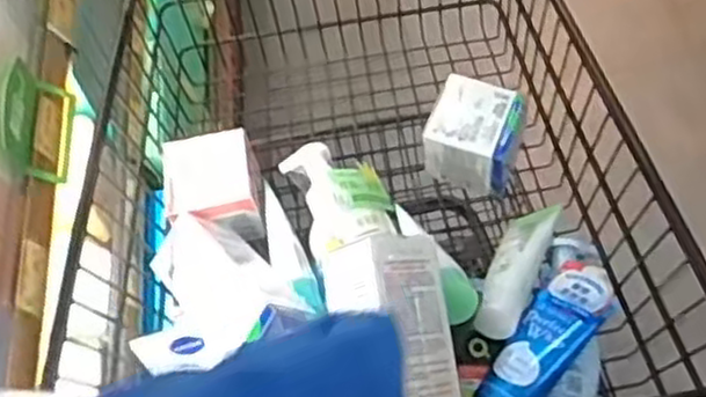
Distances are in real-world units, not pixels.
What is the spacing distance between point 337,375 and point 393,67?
0.752 metres

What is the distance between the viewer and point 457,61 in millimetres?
891

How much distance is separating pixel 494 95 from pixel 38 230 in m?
0.435

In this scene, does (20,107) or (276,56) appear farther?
(276,56)

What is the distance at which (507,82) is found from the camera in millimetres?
870

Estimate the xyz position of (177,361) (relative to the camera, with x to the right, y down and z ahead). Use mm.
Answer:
(-139, 130, 689)

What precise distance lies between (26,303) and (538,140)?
19.41 inches

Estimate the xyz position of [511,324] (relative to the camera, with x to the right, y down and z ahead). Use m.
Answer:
(0.129, 0.102, 0.675)

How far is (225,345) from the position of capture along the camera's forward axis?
0.684 metres

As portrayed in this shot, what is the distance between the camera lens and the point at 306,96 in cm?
90.1

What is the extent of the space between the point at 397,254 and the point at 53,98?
0.429 metres

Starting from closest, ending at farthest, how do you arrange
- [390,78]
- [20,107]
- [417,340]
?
1. [417,340]
2. [20,107]
3. [390,78]

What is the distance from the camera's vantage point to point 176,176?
2.496 feet

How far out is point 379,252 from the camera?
24.13 inches

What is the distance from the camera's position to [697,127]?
1594 mm

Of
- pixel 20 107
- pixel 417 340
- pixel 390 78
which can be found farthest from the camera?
pixel 390 78

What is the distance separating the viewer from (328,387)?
16.4cm

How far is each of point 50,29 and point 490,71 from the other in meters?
0.469

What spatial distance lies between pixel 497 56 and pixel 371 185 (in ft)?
0.774

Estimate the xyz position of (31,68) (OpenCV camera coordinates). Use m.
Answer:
(-0.313, -0.128, 0.823)

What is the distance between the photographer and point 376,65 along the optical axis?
899mm

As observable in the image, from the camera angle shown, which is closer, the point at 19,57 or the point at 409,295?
the point at 409,295

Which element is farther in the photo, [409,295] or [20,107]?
[20,107]
